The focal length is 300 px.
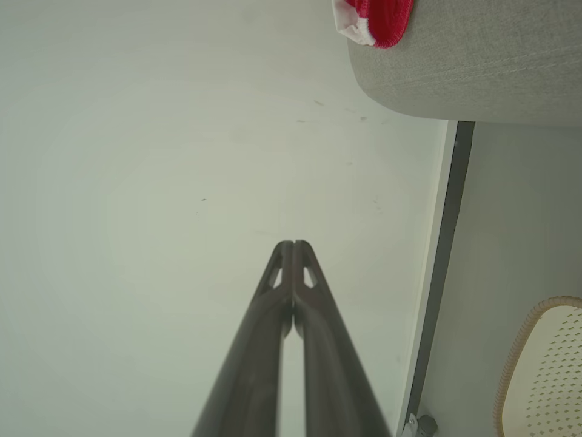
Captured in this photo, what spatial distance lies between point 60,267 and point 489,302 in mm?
959

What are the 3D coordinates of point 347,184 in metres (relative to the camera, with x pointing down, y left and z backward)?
(-0.076, -0.125, -0.647)

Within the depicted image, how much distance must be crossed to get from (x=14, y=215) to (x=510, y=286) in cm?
101.9

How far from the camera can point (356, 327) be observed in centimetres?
79.6

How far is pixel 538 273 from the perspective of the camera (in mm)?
485

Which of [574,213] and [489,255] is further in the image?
[489,255]

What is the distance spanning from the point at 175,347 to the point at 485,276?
791 millimetres

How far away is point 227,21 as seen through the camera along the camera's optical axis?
0.532 meters

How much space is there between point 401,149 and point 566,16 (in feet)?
1.669

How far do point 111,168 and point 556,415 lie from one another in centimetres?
89.1

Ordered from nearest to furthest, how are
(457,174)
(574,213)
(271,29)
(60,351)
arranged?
1. (574,213)
2. (271,29)
3. (457,174)
4. (60,351)

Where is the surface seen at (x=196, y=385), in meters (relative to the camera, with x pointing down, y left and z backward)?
(0.485, 0.275, -0.836)

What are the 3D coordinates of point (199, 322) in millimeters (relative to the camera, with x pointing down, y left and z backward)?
(269, 238, -760)

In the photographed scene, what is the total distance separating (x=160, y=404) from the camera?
2.811 ft

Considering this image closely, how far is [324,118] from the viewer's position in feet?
1.956

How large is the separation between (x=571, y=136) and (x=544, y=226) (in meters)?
0.147

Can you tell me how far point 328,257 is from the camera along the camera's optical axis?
27.86 inches

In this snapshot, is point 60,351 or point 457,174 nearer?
point 457,174

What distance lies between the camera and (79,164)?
59.9 centimetres

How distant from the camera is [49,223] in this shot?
632 millimetres

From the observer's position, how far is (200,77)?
1.842 ft

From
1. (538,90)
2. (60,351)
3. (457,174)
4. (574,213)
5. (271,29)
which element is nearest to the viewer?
(538,90)

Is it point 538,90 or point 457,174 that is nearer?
point 538,90
